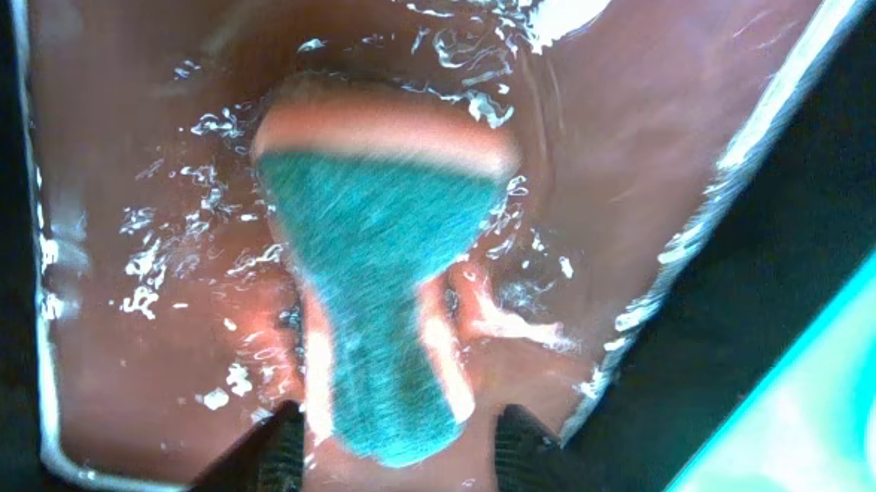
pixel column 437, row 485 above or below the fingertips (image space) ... Below
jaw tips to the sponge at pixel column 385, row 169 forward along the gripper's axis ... 0.8 inches
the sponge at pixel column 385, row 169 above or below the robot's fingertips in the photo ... Above
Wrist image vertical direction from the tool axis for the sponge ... Up
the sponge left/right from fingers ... Left 0.1 inches
